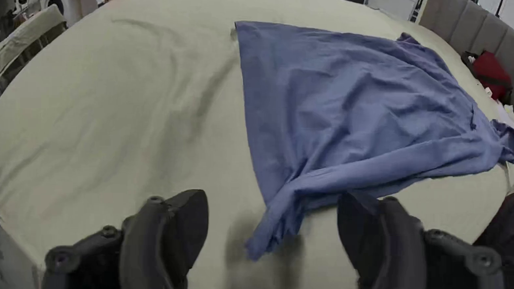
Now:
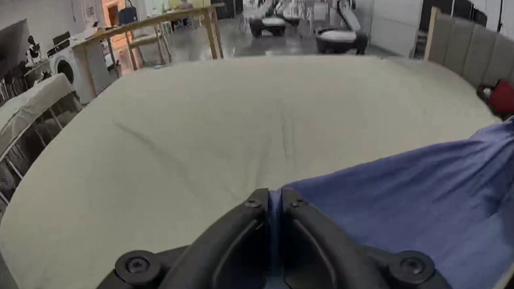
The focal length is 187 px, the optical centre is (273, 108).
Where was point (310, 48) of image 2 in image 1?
hidden
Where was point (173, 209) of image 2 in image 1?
[161, 60]
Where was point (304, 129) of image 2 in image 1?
[296, 24]
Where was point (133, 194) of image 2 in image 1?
[121, 56]
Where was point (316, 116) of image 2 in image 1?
[308, 20]
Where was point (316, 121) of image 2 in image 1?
[308, 23]
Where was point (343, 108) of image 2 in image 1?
[333, 22]
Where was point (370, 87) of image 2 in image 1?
[360, 19]
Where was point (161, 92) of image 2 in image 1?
[158, 0]
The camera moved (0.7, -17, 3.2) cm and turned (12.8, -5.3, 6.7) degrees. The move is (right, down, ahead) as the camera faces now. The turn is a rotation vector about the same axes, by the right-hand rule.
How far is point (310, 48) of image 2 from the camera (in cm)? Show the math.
In image 1: hidden, so can't triangulate
Depth ≈ 281.6 cm
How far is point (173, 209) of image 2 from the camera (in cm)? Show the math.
In image 1: (161, 60)
Lens distortion: too large to triangulate
Depth ≈ 26.1 cm
